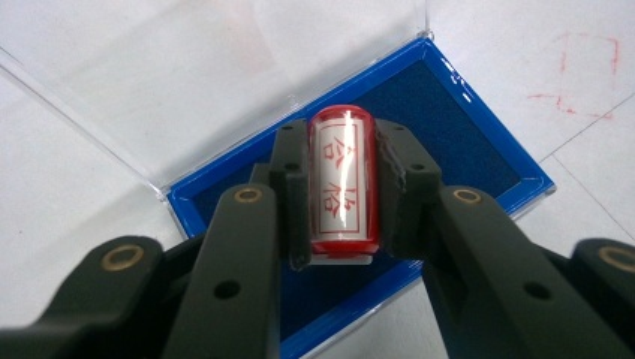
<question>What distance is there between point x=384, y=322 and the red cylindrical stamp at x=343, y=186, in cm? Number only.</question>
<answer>6.7</answer>
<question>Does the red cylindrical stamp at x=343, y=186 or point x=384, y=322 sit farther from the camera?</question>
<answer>point x=384, y=322</answer>
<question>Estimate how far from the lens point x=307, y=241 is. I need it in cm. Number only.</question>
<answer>9.0</answer>
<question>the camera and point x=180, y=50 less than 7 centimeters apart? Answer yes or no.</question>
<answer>No</answer>
